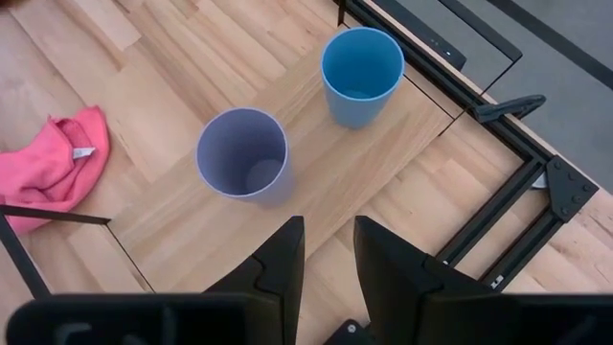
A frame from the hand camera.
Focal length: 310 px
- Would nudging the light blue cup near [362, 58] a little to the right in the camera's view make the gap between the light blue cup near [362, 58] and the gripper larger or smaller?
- Larger.
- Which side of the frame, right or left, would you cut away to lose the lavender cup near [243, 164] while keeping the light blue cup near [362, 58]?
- Left.
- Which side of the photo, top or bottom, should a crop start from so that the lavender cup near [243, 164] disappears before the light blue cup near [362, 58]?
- Bottom.
